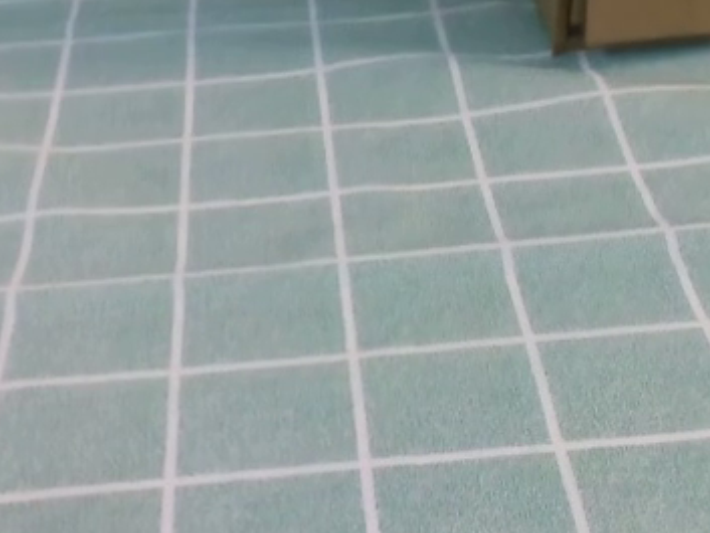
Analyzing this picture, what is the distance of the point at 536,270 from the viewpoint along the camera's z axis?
0.344 metres

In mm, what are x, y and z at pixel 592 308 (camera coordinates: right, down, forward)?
(64, 11, 329)

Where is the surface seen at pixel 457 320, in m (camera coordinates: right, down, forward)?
(0.028, 0.015, 0.328)

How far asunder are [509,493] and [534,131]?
0.508 ft

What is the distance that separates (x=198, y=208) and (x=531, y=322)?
0.113m

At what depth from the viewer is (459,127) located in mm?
404

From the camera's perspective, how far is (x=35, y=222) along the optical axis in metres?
0.375

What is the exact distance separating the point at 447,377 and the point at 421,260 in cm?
4.8

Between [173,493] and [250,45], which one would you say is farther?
[250,45]

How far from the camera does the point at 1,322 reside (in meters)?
0.337

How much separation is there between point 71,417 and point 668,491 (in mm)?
147

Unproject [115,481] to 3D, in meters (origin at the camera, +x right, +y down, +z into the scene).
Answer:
(-0.057, 0.051, 0.289)

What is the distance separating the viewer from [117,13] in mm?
481

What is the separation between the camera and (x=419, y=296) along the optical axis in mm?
337

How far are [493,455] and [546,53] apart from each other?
19.5 centimetres

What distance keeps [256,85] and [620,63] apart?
12.7cm

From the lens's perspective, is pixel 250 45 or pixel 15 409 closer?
pixel 15 409

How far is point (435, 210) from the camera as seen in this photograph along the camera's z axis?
1.209 ft

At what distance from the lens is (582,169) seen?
0.381 m

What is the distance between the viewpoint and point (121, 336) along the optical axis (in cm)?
33.0
